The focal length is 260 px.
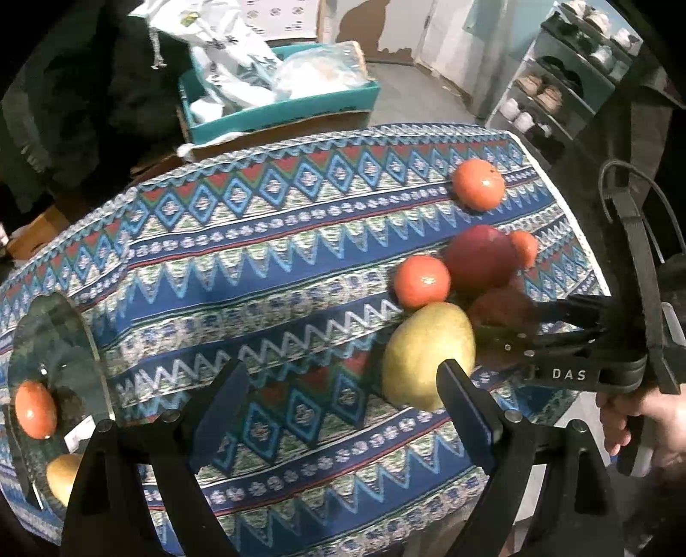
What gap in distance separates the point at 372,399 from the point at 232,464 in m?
0.119

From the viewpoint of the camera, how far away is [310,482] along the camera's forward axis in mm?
154

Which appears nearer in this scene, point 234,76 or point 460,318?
point 460,318

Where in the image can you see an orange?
[34, 409]

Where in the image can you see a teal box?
(283, 109)

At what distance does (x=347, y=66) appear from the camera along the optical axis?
0.350m

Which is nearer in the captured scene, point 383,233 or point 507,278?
point 507,278

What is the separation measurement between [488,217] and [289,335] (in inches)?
11.03

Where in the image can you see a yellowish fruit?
(64, 474)

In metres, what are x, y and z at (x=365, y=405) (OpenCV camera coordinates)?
(0.019, 0.091, 0.191)

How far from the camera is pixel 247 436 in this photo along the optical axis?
0.514 feet

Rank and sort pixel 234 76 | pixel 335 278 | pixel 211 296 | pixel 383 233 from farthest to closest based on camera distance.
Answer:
1. pixel 234 76
2. pixel 383 233
3. pixel 335 278
4. pixel 211 296

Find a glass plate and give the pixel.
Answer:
[64,339]

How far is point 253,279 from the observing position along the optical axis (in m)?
0.211

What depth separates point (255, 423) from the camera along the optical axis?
16.3 cm

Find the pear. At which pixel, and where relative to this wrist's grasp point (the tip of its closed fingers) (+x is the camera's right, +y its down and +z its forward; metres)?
(429, 354), offset (0.055, 0.006, 0.024)

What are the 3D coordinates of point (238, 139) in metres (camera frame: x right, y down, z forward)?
(-0.165, -0.240, 0.352)

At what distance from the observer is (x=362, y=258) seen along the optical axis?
0.795 ft

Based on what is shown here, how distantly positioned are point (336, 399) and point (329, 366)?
27 millimetres

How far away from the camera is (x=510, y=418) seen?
0.213ft

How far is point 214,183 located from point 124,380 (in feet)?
0.661

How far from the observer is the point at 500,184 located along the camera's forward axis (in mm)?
252
